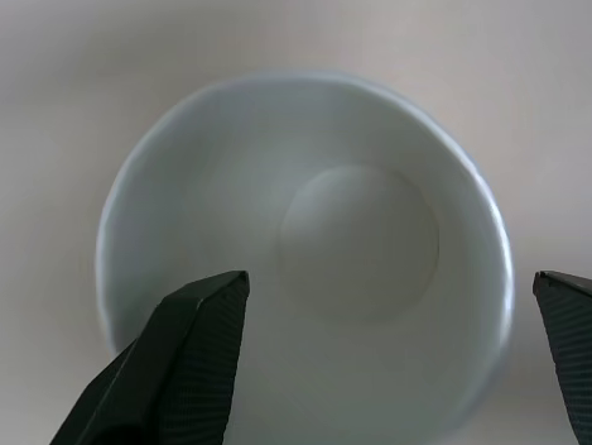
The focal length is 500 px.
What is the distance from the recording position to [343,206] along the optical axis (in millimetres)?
169

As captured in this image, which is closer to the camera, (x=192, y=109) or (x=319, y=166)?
(x=192, y=109)

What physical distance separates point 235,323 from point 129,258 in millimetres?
24

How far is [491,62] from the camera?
16.4 centimetres

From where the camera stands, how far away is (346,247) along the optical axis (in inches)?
6.64

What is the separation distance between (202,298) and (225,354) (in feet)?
0.044

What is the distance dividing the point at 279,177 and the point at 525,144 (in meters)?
0.082

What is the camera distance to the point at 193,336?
72 mm

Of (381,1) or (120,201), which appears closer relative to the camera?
(120,201)

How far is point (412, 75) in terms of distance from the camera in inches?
6.67

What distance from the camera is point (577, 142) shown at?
0.518 feet

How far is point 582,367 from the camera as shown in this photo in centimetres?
7.9

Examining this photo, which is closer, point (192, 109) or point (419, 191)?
point (192, 109)

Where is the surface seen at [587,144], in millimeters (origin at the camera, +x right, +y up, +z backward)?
(96, 26, -157)

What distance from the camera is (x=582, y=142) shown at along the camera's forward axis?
0.157 metres

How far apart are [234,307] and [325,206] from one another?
0.083 metres

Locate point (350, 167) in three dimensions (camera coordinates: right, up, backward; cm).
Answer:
(1.8, 1.8, -16.8)

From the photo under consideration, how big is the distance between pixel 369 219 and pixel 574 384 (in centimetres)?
9.3

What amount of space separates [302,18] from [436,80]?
2.03 inches

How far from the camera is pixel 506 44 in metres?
0.162

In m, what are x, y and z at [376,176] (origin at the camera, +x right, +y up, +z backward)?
(0.027, 0.015, -0.166)
